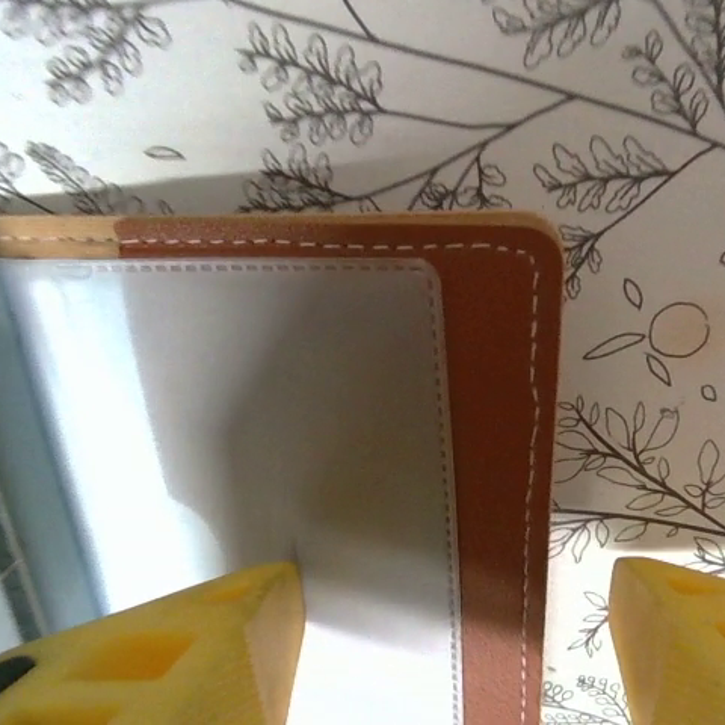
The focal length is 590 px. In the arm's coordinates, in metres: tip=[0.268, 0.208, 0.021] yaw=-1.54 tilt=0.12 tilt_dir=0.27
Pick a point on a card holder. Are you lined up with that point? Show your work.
Card holder: pixel (491, 453)
Going straight down, the gripper lands at: (457, 563)
Gap right in the image ≈ 0.006 m
Gap up in the image ≈ 0.022 m
Image right, in the arm's axes = (cos(yaw), sin(yaw)) = (cos(-1.54), sin(-1.54)) = (0.031, -1.000)
Image up, in the arm's axes = (-sin(yaw), cos(yaw)) = (1.000, 0.031)
Move = gap right × image right + gap up × image up = 0.006 × (0.031, -1.000) + 0.022 × (1.000, 0.031) = (0.022, -0.005) m
New position = tip + move = (0.268, 0.208) + (0.022, -0.005) = (0.290, 0.203) m
Length of the move = √(0.022² + (-0.005)²) = 0.023 m
Lined up (within 0.02 m)? 0.023 ≥ 0.02, so no
